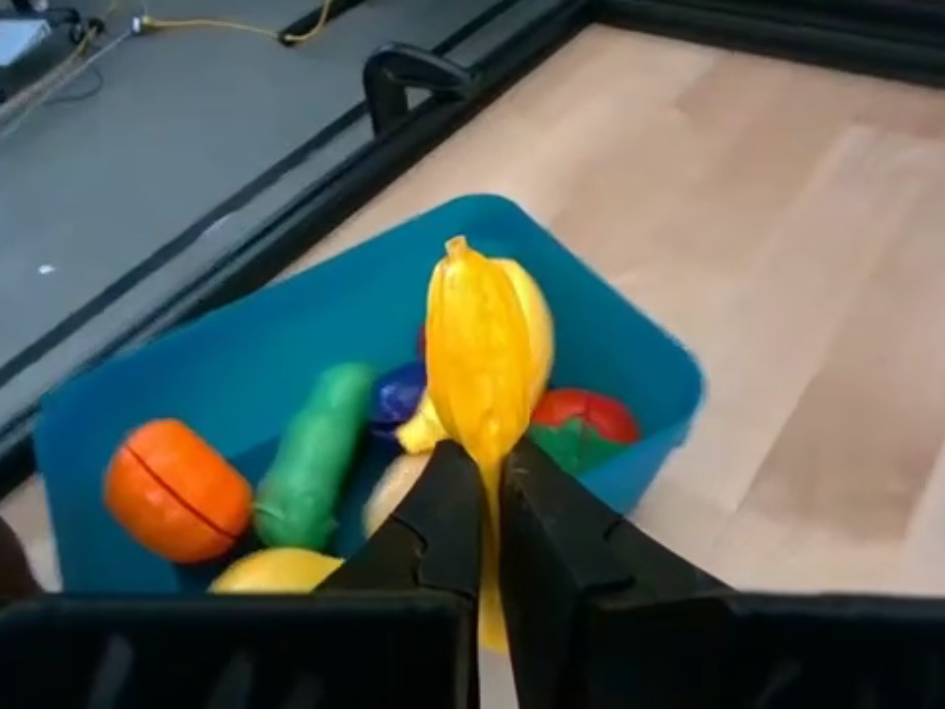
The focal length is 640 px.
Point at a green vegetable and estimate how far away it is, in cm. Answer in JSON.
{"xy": [298, 491], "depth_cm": 22.0}
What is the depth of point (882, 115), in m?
0.353
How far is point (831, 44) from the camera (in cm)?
39.2
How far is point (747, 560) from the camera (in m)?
0.212
